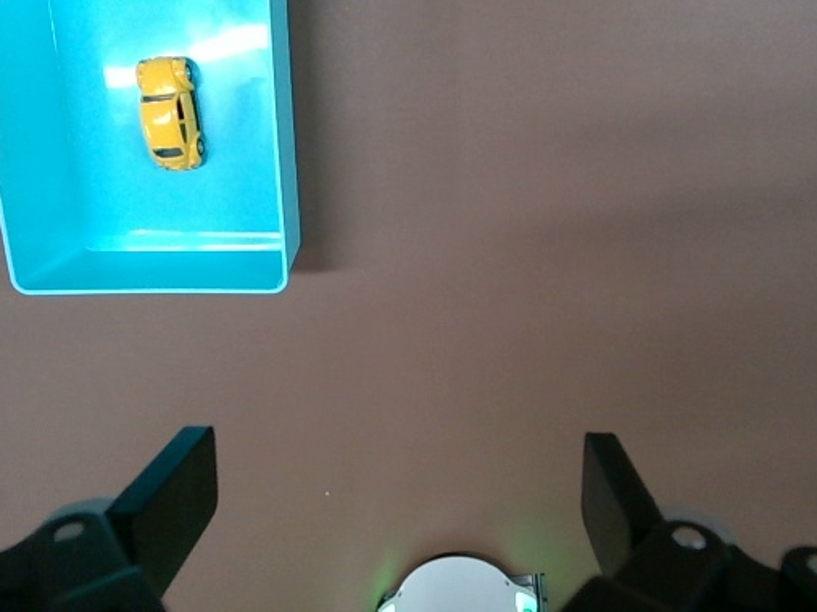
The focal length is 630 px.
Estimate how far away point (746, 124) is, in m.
0.60
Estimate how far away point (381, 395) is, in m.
0.66
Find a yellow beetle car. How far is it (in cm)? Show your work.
Location: (171, 129)
Opposite edges: (159, 56), (178, 169)
Size in the image = √((178 − 159)² + (169 − 56)²) = 115 px
True size ≈ 10.2 cm
Depth = focal length × true size ÷ size in the image = 630 × 10.2 ÷ 115 = 55.9 cm
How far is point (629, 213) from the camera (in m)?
0.62
